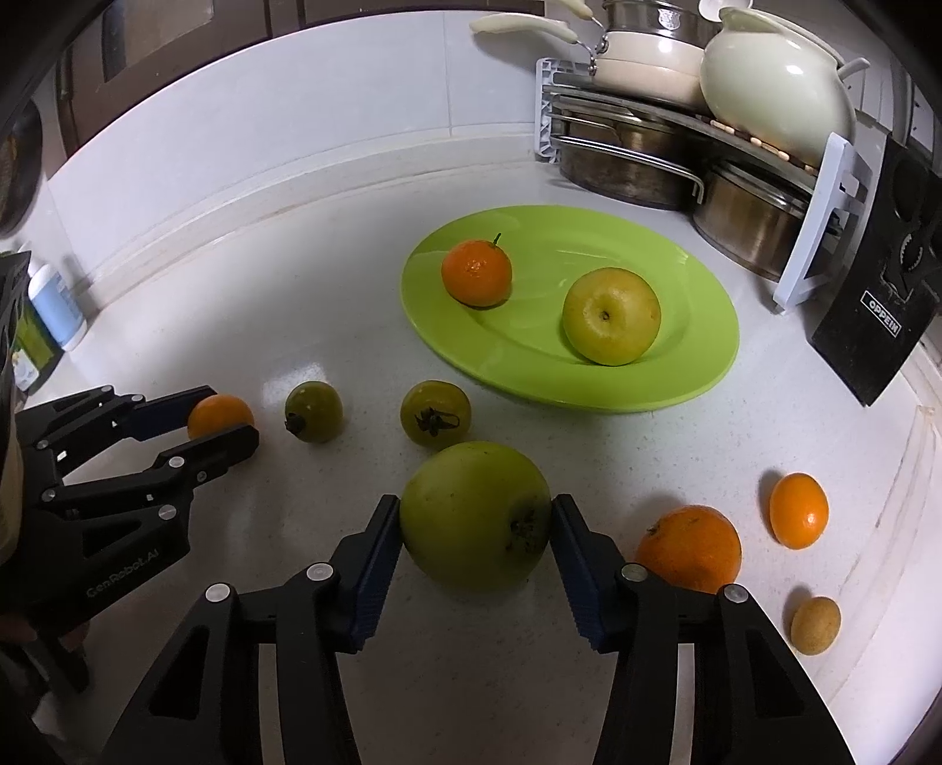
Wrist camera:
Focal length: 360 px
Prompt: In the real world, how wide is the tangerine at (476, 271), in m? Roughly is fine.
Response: 0.04 meters

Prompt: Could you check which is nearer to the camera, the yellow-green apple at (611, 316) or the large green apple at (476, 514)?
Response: the large green apple

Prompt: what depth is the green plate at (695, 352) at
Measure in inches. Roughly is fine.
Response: 7 inches

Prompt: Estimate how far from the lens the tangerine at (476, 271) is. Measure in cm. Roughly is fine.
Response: 19 centimeters

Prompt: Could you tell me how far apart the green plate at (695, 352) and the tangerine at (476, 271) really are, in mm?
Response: 129 millimeters

